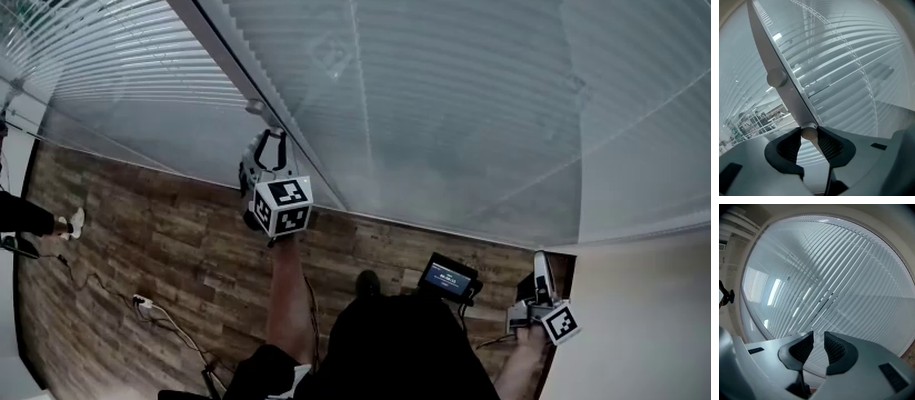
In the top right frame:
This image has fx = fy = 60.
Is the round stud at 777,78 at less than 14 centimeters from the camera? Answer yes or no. yes
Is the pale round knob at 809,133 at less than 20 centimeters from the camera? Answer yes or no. yes
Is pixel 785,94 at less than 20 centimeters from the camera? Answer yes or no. yes
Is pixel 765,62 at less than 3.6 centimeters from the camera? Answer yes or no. no
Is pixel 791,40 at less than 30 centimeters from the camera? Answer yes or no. yes
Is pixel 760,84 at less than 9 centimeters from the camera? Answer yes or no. no
